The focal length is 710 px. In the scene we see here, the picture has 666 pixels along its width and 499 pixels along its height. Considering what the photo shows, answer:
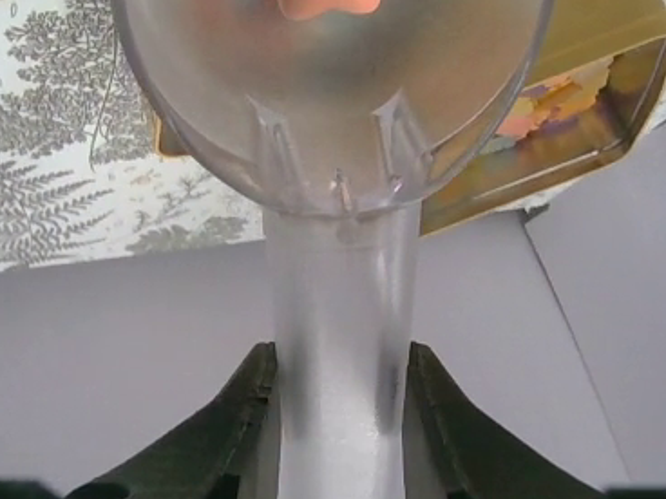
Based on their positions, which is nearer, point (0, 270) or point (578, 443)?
point (0, 270)

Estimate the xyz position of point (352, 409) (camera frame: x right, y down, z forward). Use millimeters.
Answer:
(3, 29, 129)

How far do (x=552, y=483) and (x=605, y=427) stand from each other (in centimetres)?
73.3

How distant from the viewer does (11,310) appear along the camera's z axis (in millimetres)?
518

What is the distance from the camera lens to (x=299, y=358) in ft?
0.399

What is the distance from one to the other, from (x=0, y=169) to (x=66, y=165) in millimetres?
32

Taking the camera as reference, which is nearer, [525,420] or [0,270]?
[0,270]

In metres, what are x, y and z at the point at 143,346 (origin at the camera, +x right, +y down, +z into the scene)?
(-0.146, 0.075, 0.552)

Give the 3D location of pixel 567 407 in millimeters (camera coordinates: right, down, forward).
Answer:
(242, 164, 726)

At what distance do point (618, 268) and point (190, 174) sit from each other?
1.546ft

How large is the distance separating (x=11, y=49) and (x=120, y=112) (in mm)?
71

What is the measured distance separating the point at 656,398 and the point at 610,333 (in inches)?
3.06

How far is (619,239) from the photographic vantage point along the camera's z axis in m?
0.710

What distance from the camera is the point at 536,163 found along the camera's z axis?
0.506 metres

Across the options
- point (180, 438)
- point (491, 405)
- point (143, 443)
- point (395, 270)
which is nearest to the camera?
point (180, 438)

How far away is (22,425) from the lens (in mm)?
494

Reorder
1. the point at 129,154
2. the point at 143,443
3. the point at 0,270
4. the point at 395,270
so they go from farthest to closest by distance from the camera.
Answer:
the point at 143,443
the point at 0,270
the point at 129,154
the point at 395,270

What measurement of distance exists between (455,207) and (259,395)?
41.9 cm

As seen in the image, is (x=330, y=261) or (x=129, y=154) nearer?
(x=330, y=261)

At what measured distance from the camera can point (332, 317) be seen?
0.115m

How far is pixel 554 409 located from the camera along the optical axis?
0.717 m

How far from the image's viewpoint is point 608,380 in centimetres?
73.1

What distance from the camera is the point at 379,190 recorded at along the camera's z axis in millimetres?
101
